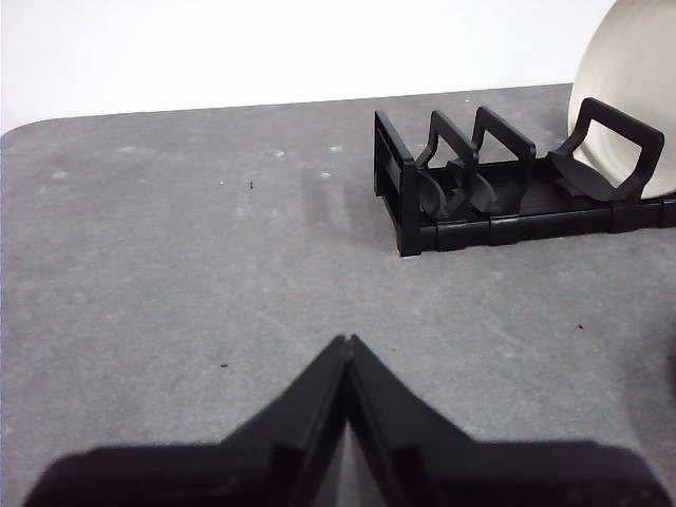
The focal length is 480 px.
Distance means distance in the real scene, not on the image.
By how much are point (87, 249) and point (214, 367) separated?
195 mm

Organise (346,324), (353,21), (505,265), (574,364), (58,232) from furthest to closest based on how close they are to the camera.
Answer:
1. (353,21)
2. (58,232)
3. (505,265)
4. (346,324)
5. (574,364)

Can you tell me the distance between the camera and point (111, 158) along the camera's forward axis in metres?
0.578

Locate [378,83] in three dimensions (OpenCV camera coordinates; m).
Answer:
(0.050, -0.262, 0.740)

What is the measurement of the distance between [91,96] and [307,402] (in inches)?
30.06

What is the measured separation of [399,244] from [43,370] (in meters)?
0.258

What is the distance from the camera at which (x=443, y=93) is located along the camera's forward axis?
742mm

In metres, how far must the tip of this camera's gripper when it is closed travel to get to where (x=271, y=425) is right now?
0.041

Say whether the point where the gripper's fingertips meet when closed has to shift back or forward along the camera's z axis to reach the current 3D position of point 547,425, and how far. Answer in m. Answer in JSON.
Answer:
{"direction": "forward", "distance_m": 0.125}

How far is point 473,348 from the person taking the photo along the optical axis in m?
0.295

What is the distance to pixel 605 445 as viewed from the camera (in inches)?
9.32

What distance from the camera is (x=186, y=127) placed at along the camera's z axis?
662mm

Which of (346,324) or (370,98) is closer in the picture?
(346,324)

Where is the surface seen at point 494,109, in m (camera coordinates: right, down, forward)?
(0.208, -0.203, 0.673)

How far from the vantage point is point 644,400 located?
0.257 meters

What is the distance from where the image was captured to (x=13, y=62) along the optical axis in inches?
26.46

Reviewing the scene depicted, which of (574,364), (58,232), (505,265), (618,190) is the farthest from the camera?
(58,232)

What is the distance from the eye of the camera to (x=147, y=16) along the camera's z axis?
66.2 cm

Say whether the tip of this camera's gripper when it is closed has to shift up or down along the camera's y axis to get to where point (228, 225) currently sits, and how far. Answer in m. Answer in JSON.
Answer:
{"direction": "up", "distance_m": 0.056}

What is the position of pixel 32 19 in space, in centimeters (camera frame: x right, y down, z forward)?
(-42.6, -31.9, 64.9)

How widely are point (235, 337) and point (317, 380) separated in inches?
8.74

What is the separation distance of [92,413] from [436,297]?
0.223m

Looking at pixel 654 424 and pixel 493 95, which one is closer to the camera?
pixel 654 424

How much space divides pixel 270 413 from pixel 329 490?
2.4cm

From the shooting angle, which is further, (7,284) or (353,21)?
(353,21)

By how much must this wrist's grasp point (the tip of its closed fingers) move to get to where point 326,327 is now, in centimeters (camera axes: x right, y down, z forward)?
(-1.4, 1.9, 19.2)

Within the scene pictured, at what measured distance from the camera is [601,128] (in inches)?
18.55
